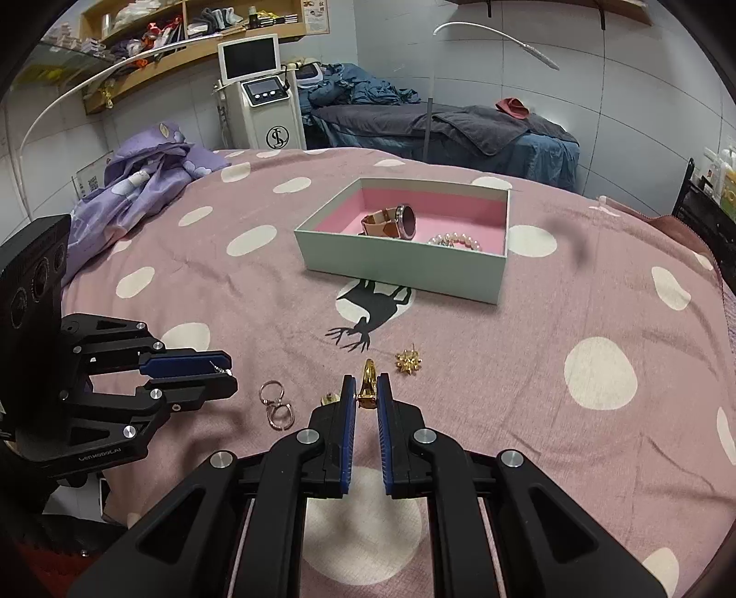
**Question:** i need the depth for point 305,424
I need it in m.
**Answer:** Approximately 0.164m

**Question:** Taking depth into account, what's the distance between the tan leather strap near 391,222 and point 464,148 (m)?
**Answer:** Approximately 0.690m

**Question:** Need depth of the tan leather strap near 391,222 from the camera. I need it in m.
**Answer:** Approximately 0.284m

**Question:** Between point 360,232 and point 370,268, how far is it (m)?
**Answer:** Approximately 0.093m

